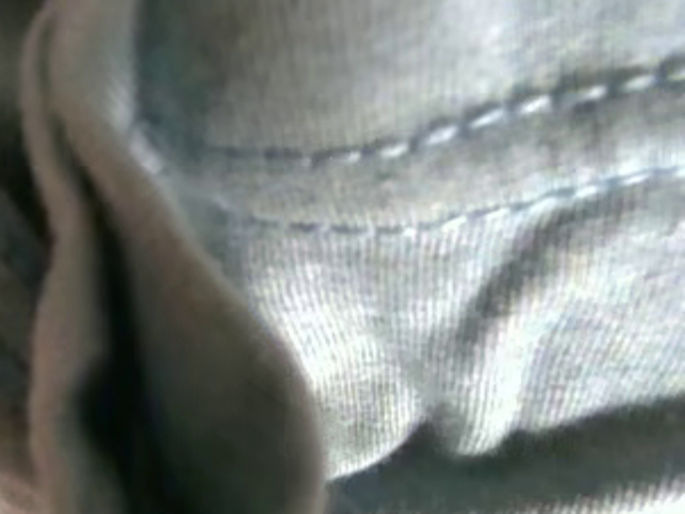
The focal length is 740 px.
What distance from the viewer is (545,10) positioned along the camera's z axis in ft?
0.241

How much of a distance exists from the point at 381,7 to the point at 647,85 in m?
0.028

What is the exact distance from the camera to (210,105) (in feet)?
0.225

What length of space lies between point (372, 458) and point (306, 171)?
40mm

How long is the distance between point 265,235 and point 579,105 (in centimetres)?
3.3

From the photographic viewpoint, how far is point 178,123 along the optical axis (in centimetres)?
6.9

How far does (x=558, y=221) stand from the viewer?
0.262 ft

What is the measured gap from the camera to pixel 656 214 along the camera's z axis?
0.269ft

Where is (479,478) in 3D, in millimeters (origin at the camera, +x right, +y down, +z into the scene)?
(17, 28, 96)

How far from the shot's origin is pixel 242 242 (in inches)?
2.94

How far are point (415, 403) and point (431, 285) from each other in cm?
1.7

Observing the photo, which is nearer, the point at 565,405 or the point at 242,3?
the point at 242,3

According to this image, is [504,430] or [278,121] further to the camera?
[504,430]

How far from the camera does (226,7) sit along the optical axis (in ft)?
0.213

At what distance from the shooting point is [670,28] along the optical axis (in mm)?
77

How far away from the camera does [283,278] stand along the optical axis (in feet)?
0.252

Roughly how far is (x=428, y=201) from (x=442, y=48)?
1.4cm

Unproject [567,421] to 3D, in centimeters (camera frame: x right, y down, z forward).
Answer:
(2.7, 2.0, 9.6)

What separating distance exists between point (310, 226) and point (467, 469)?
0.041 metres

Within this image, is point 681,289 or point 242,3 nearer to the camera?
point 242,3

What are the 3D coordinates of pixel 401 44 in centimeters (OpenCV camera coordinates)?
(0.5, -1.9, 6.9)
